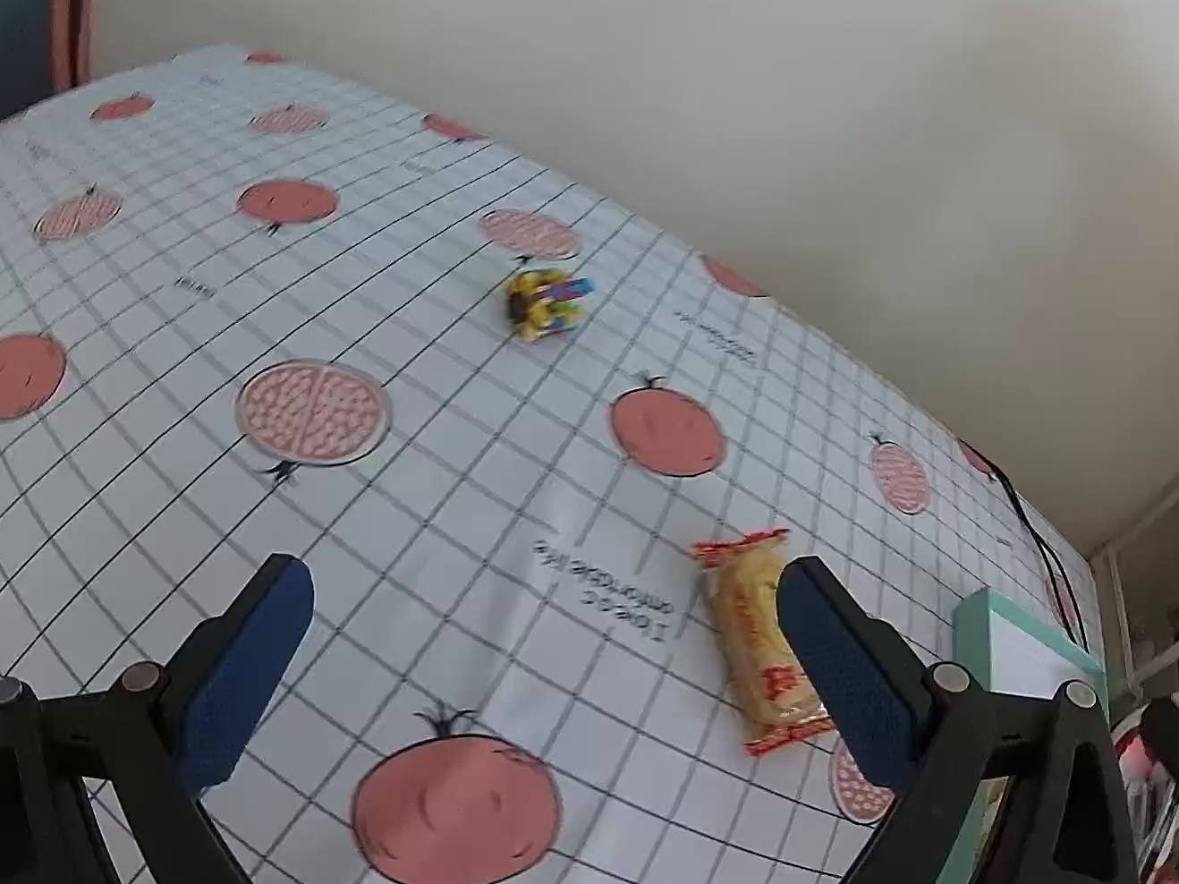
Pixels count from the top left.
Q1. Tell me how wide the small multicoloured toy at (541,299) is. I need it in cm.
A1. approximately 4.0 centimeters

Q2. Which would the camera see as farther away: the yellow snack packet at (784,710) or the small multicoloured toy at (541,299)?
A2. the small multicoloured toy

